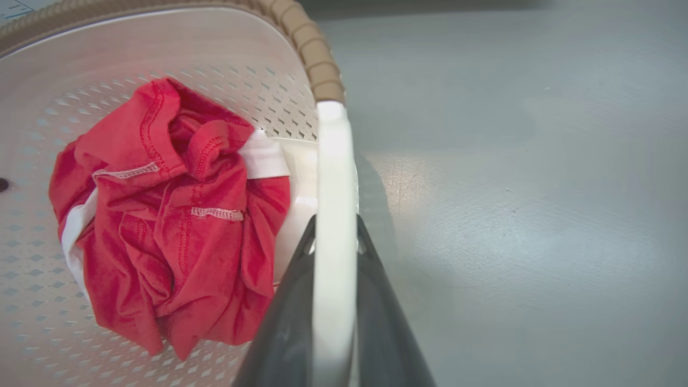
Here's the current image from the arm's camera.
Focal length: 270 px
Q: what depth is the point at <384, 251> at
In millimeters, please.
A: 229mm
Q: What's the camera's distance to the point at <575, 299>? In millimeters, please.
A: 188mm
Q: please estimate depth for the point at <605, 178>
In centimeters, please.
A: 19cm
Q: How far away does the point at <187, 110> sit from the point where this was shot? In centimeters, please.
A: 18cm
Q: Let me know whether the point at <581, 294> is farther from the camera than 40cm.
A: No
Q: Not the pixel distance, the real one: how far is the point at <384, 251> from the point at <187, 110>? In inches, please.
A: 7in
